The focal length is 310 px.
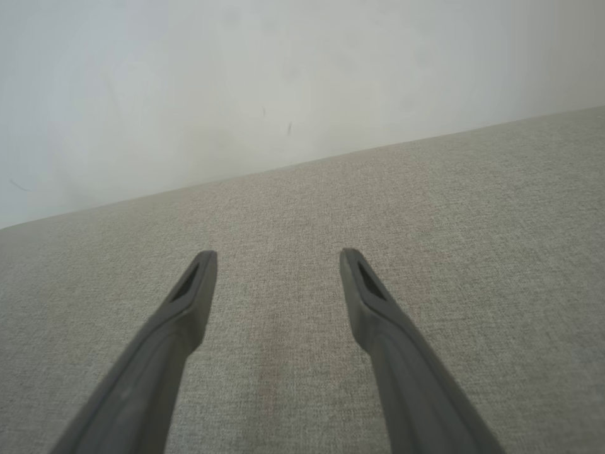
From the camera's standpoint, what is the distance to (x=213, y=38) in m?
0.413

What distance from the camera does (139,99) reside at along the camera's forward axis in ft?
1.514

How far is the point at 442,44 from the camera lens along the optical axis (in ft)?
1.331

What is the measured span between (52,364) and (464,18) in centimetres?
54.0

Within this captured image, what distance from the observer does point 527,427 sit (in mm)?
109

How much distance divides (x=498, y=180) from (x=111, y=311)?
285 mm

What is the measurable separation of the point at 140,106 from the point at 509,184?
19.50 inches

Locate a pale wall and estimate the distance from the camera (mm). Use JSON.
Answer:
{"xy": [264, 75], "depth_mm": 437}

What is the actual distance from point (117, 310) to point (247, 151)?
35.3 cm

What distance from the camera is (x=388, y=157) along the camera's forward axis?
306 millimetres

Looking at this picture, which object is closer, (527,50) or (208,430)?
(208,430)

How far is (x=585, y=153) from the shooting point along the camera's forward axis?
0.236 m

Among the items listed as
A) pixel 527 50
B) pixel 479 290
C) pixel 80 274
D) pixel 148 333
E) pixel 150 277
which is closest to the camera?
pixel 148 333

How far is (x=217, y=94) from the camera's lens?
45.4 centimetres

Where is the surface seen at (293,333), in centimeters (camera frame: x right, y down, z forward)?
(-0.4, 5.4, 15.8)

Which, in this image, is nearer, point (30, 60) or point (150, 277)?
point (150, 277)

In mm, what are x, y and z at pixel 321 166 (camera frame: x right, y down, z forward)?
(20, -65, 333)

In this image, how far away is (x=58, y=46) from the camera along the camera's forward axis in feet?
1.394
